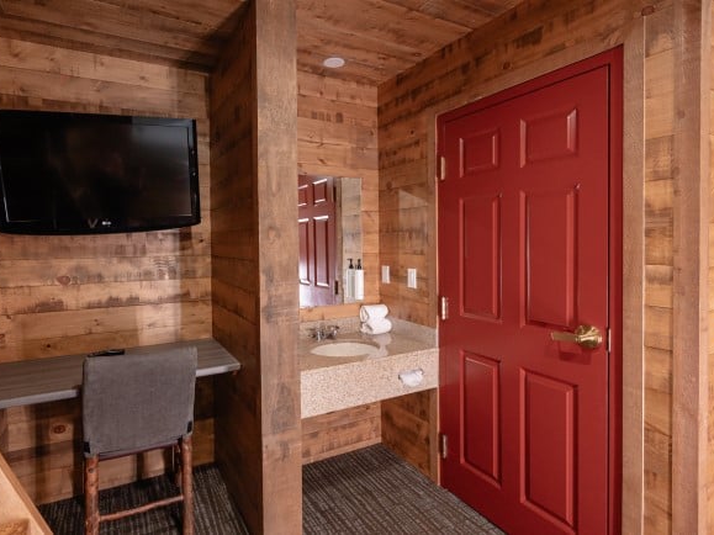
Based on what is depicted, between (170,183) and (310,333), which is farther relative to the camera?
(310,333)

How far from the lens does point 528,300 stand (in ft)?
6.79

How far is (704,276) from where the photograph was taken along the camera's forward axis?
5.07 ft

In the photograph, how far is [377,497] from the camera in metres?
2.46

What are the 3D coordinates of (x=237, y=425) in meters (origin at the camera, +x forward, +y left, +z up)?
(2.19, 0.59, -0.78)

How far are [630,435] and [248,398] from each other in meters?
1.48

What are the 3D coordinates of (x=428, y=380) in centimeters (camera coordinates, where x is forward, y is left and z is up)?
(254, -38, -62)

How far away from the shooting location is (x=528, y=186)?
2.03m

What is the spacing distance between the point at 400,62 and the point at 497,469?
219 centimetres

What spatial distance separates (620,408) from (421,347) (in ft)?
3.32

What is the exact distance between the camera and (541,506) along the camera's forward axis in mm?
2066

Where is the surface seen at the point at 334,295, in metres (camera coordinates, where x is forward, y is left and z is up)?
(2.85, 0.15, -0.17)

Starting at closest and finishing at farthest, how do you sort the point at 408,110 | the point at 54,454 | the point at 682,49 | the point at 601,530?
the point at 682,49
the point at 601,530
the point at 54,454
the point at 408,110

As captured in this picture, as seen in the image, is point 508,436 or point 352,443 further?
point 352,443

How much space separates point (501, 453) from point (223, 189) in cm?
188

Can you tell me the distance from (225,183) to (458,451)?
1865mm

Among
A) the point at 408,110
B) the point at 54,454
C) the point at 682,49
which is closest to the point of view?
the point at 682,49

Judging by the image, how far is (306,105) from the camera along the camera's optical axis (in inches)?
107

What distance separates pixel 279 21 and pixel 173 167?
0.85 m

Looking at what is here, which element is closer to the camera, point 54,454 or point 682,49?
point 682,49

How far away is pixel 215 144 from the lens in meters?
2.42

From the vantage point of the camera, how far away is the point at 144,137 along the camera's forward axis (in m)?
2.07

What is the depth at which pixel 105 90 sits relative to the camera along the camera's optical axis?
7.32 feet
